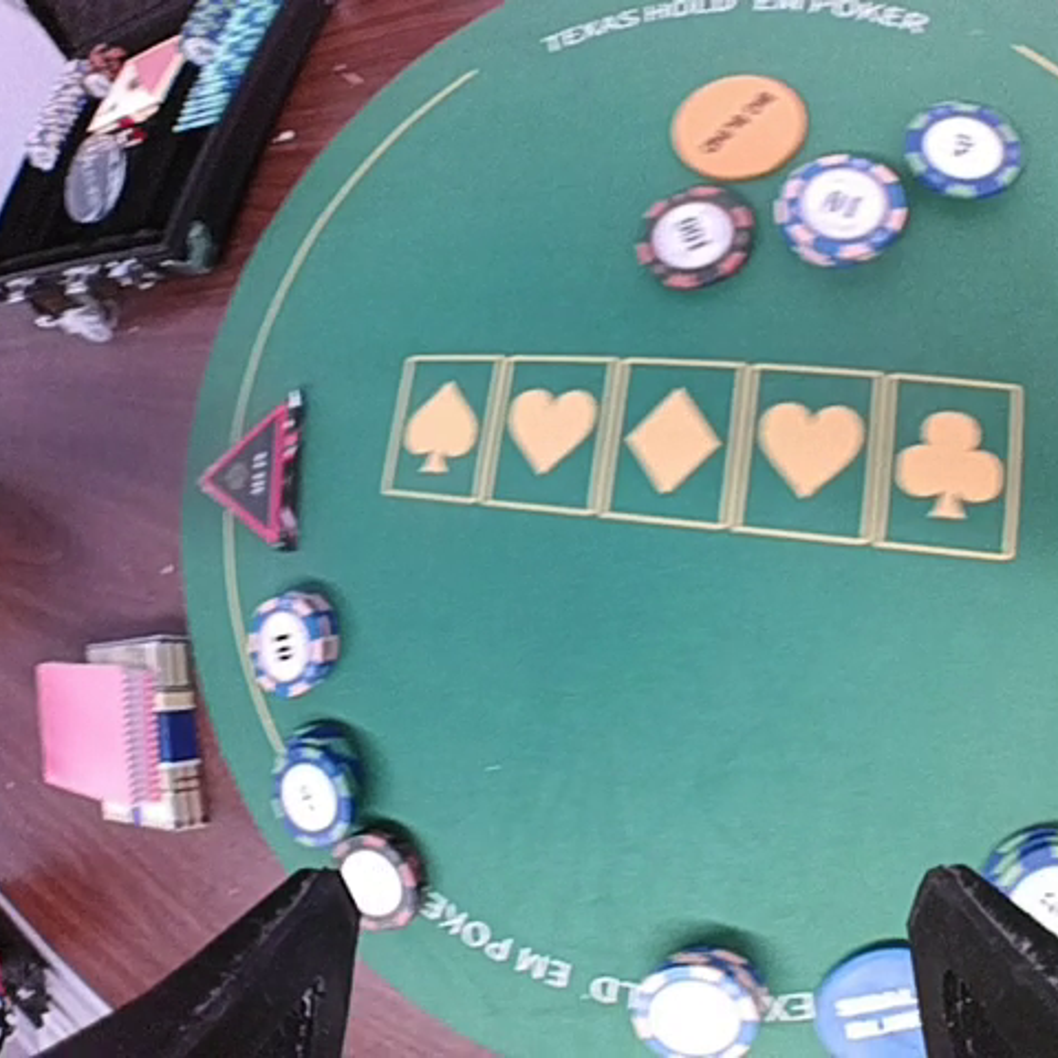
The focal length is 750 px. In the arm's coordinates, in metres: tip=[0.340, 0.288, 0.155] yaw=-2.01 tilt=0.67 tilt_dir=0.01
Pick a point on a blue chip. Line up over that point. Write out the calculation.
Blue chip: at (867, 997)
Spot straight below the gripper: (779, 771)
Error right in the picture ≈ 0.030 m
Error up in the picture ≈ -0.078 m
Picture right, in the arm's axes = (cos(yaw), sin(yaw)) = (cos(-2.01), sin(-2.01)) = (-0.425, -0.905)
Picture up, in the arm's axes = (-sin(yaw), cos(yaw)) = (0.905, -0.425)
Move = error right × picture right + error up × picture up = 0.030 × (-0.425, -0.905) + (-0.078) × (0.905, -0.425) = (-0.083, 0.006) m
New position = tip + move = (0.340, 0.288) + (-0.083, 0.006) = (0.257, 0.294) m
Distance to move = √((-0.083)² + 0.006²) = 0.083 m
Lined up before the move (within 0.02 m)? 0.083 ≥ 0.02, so no
